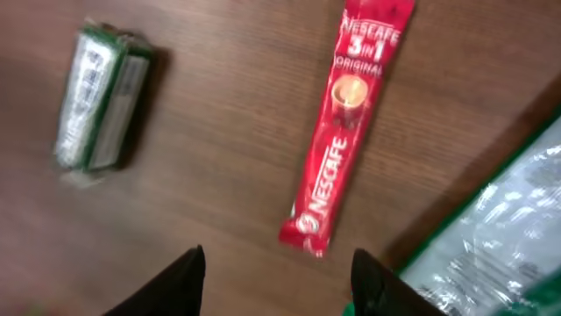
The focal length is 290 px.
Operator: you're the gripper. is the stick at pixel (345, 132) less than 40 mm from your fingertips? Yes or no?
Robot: No
